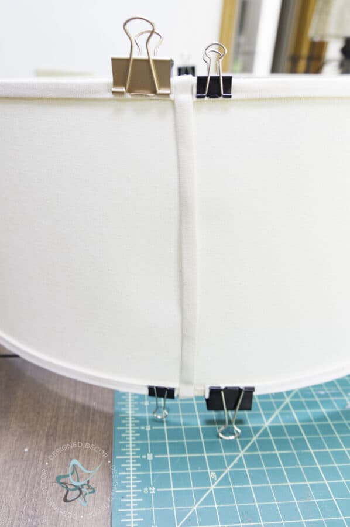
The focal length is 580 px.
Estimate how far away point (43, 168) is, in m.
0.345
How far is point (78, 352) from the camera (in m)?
0.409
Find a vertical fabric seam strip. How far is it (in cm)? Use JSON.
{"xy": [187, 230], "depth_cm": 34.7}
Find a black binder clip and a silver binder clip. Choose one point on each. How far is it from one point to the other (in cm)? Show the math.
Black binder clip: at (216, 80), depth ≈ 31.4 cm
Silver binder clip: at (141, 67), depth ≈ 31.5 cm
Difference across the image ≈ 4.1 cm
Depth difference = 31.5 − 31.4 = 0.1 cm
Straight-line distance = √(difference across the image² + depth difference²) = √(4.1² + 0.1²) = 4.1 cm
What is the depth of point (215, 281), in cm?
36.5
